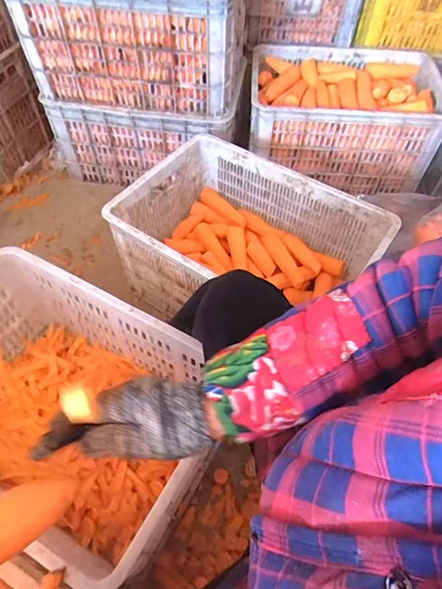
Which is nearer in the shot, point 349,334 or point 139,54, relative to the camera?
point 349,334

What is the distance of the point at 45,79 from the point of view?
1.02 m

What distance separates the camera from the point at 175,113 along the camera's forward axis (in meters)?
1.04

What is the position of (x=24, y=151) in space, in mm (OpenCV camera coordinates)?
(-630, -458, 1303)

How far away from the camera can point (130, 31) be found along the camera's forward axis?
2.935 feet

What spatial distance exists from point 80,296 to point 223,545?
1.723ft

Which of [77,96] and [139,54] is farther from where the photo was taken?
[77,96]

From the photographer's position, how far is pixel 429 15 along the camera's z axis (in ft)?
3.85

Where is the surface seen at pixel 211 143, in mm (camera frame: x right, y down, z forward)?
(-22, -367, 989)

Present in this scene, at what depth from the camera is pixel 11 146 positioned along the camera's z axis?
4.095 ft

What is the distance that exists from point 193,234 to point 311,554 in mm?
925

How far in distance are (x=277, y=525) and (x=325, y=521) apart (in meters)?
0.03

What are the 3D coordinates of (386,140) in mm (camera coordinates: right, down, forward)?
(440, -411, 1082)

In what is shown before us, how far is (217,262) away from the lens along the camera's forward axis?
3.400ft

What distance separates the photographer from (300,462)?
10.13 inches

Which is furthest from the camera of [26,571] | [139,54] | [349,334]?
[139,54]

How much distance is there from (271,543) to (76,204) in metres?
1.16

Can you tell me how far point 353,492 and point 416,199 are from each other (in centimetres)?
92.3

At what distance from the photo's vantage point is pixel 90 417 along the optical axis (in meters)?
0.31

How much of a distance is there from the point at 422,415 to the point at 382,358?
0.447 feet

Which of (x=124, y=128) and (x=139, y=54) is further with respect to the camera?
(x=124, y=128)

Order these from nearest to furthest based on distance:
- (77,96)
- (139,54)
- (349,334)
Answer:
(349,334) < (139,54) < (77,96)

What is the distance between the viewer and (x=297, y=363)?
329 millimetres
